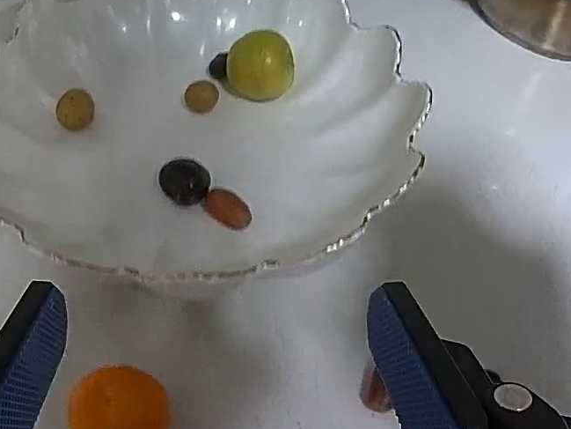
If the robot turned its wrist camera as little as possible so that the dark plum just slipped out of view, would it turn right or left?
right

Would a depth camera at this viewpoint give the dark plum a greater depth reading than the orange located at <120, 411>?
yes

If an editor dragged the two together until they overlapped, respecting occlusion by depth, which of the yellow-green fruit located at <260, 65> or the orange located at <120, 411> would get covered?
the yellow-green fruit

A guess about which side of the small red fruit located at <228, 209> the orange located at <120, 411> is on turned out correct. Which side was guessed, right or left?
left

